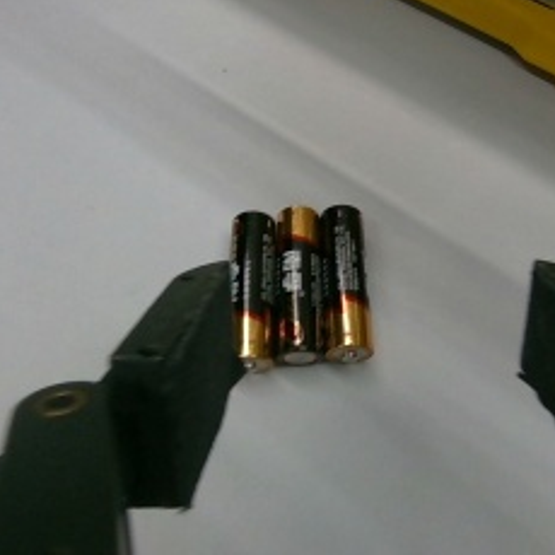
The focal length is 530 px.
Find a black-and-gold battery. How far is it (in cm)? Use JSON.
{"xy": [298, 288], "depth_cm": 15.8}
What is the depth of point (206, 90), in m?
0.209
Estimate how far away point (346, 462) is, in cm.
14.1
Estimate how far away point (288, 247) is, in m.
0.165
